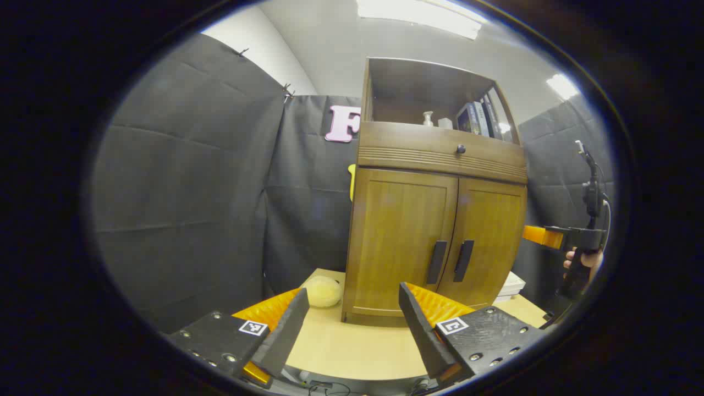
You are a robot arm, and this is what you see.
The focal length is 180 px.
| the point at [396, 210] z distance from camera | 380 mm |
| the wooden shoe cabinet near [435, 220] z distance from camera | 361 mm |
| the point at [295, 252] z distance from camera | 1101 mm |
| the point at [459, 137] z distance from camera | 337 mm |
| the point at [362, 175] z distance from camera | 396 mm |
